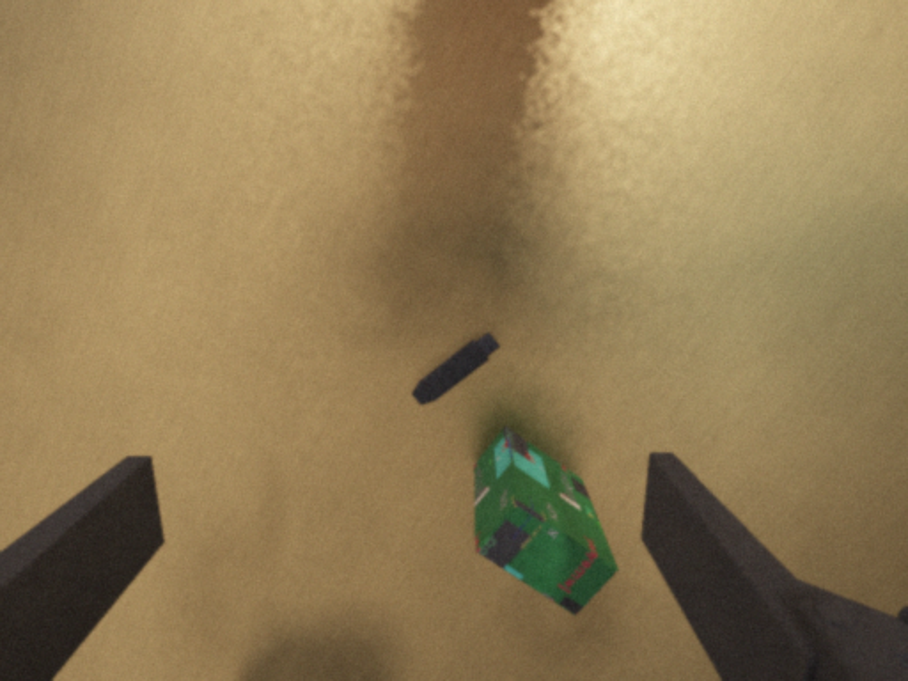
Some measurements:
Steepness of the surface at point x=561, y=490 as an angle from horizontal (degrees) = 90
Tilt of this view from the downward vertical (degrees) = 14
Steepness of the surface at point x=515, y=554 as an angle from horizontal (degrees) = 0
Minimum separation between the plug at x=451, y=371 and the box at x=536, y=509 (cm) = 2.9
